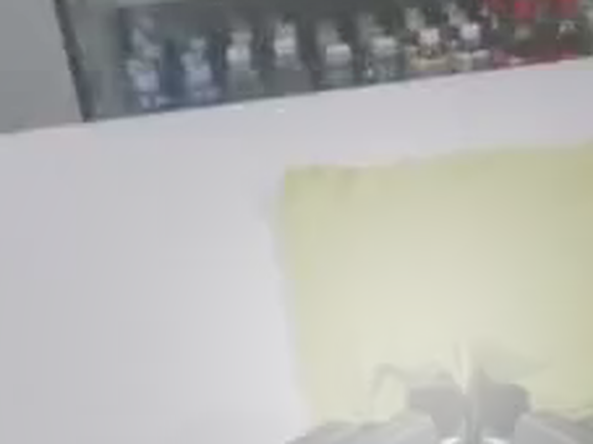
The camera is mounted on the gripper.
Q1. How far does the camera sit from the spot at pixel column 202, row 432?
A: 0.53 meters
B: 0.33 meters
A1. B: 0.33 meters

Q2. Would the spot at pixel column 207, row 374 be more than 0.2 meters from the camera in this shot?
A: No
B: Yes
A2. B: Yes

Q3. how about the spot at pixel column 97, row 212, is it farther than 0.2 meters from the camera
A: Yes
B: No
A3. A: Yes

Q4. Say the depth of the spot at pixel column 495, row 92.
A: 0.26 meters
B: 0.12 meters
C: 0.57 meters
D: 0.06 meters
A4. C: 0.57 meters

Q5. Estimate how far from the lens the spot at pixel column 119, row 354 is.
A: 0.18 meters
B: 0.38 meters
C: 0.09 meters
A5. B: 0.38 meters

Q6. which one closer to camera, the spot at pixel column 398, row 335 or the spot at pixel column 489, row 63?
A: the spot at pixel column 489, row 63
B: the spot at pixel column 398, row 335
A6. B: the spot at pixel column 398, row 335

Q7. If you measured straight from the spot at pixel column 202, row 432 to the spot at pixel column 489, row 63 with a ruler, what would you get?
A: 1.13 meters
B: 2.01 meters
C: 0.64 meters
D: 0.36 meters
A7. A: 1.13 meters

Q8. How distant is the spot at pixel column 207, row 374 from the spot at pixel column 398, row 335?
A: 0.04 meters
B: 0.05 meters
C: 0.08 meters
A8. C: 0.08 meters

